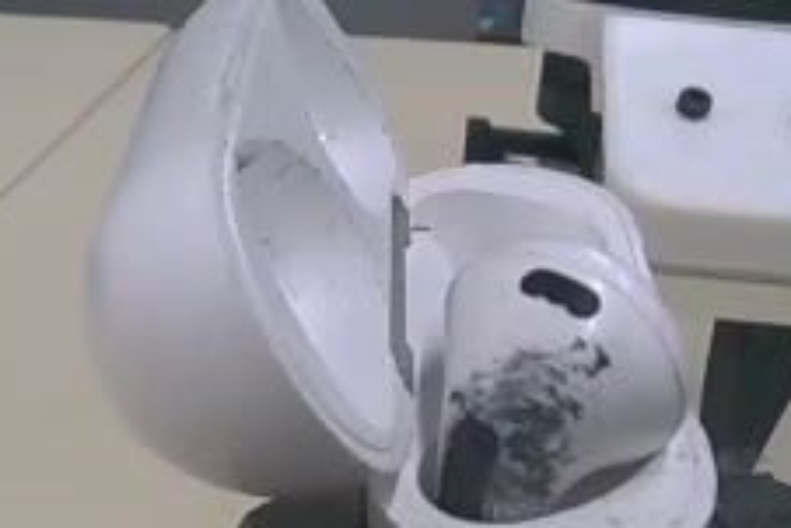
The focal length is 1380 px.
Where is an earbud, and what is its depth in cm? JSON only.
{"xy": [561, 358], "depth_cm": 7.7}
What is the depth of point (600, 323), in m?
0.08
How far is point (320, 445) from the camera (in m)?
0.08
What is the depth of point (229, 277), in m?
0.07
